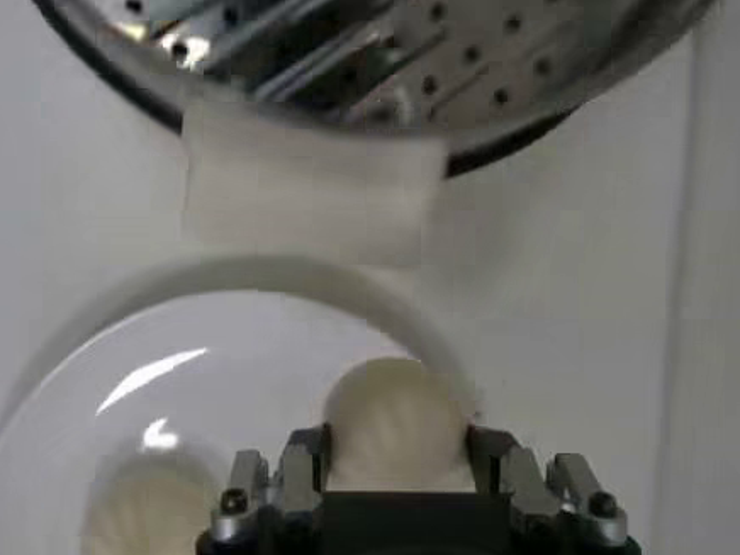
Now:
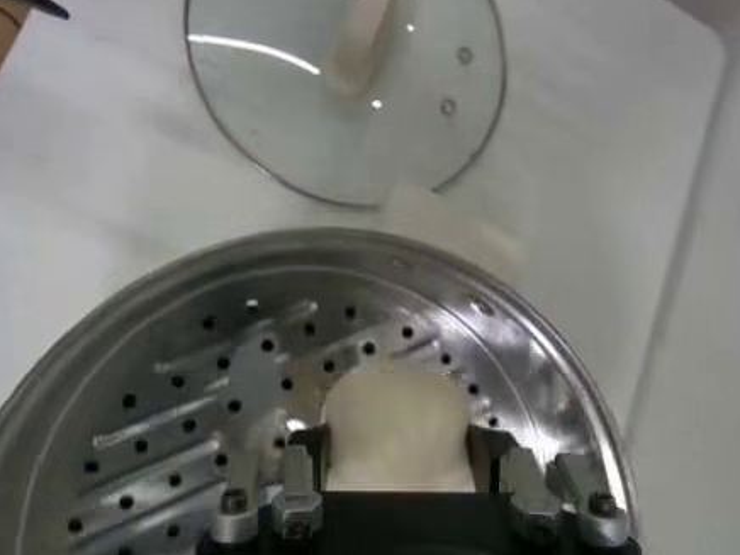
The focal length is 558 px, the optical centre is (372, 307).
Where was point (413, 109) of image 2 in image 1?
out of view
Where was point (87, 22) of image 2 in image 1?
out of view
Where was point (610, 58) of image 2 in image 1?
out of view
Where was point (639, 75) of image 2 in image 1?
out of view
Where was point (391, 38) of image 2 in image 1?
out of view
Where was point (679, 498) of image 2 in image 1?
out of view
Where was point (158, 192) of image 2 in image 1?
out of view
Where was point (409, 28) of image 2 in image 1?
out of view
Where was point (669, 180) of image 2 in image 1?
out of view
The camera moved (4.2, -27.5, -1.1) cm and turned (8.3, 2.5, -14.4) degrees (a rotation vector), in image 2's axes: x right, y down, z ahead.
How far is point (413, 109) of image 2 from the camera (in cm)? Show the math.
Match in image 1: out of view, so can't triangulate
Estimated depth ≈ 47.7 cm
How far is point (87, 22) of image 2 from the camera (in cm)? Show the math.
Match in image 1: out of view, so can't triangulate
Estimated depth ≈ 42.1 cm
